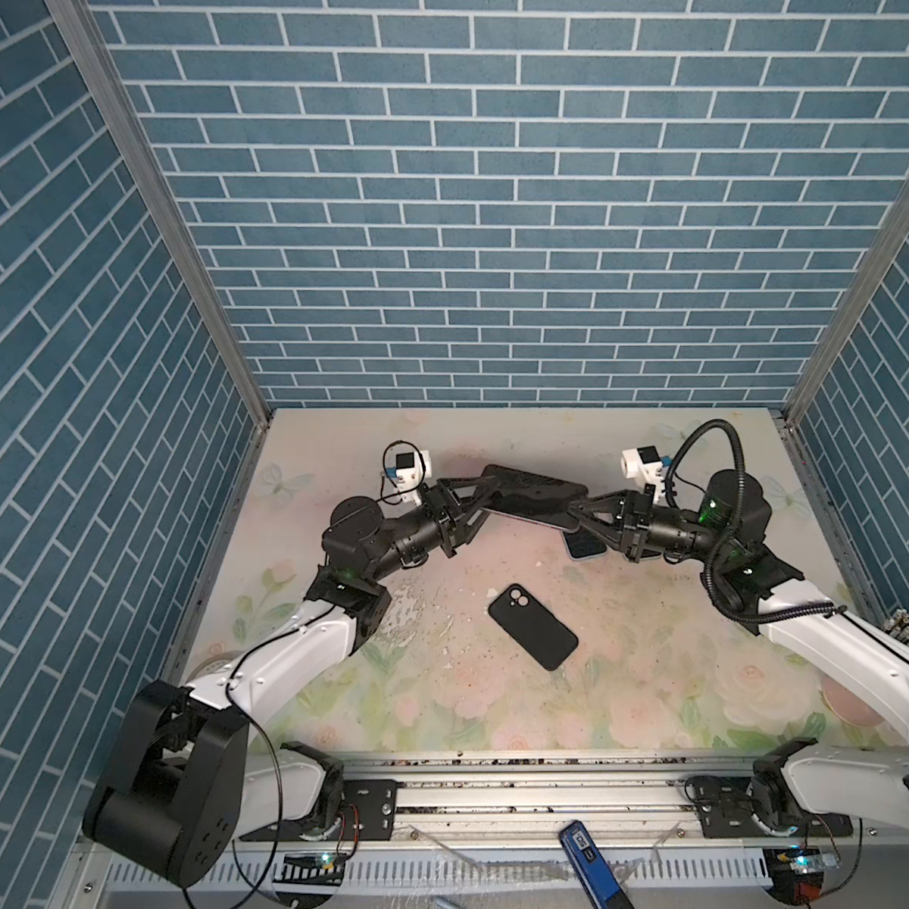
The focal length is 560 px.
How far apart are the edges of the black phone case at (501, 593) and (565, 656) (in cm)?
14.8
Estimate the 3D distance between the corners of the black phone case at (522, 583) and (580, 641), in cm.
13.5
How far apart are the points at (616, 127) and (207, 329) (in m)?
0.809
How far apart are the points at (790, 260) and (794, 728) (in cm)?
77.5
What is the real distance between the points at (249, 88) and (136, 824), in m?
0.885
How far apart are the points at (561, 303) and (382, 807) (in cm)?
86.6
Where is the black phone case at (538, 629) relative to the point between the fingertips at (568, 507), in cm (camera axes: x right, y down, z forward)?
-2.8, 21.9, 20.8
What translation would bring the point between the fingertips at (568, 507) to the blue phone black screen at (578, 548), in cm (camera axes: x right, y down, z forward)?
4.9, 9.5, 28.4
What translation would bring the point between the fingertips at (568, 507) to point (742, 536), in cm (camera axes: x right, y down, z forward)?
17.5, 2.2, -11.7
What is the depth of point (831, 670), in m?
0.529
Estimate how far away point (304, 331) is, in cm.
111.5
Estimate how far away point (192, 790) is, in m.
0.409
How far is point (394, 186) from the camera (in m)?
0.891
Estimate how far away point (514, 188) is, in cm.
89.4
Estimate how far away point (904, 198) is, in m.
0.897
